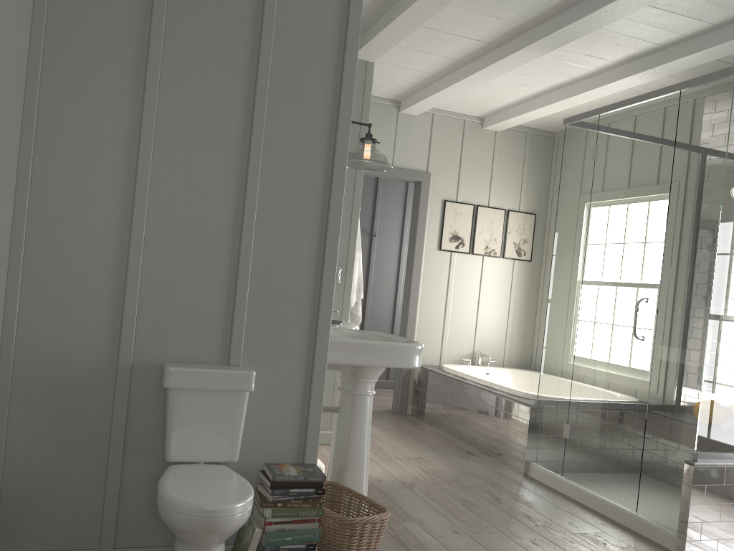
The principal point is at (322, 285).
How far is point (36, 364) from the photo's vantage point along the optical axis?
221 centimetres

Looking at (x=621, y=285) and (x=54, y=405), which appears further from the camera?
(x=621, y=285)

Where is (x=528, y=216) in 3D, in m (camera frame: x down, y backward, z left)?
(-0.66, -6.06, -1.97)

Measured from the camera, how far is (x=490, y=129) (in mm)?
5881

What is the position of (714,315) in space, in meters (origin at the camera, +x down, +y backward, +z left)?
(0.14, -3.04, -1.88)

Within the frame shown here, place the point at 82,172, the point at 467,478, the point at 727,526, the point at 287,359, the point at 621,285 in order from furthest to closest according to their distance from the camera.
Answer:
the point at 467,478 → the point at 621,285 → the point at 727,526 → the point at 287,359 → the point at 82,172

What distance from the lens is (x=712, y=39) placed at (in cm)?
362

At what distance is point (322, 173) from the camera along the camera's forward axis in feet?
8.20

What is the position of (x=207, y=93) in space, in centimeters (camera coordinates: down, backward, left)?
(-71, -235, 43)

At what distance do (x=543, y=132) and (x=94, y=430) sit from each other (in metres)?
5.20

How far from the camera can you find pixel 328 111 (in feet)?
8.19

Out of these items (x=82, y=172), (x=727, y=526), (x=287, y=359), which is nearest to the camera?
(x=82, y=172)

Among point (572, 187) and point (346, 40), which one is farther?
point (572, 187)

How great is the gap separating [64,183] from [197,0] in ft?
2.72

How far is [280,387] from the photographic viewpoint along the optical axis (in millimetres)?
2483

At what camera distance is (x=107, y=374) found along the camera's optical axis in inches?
89.8

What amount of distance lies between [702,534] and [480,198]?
139 inches

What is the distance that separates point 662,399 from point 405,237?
4090 millimetres

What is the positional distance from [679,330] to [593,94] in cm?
217

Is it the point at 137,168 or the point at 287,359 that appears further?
the point at 287,359

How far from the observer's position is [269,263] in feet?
8.04

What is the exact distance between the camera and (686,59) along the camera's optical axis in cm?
382

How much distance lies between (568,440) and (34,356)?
10.1 ft
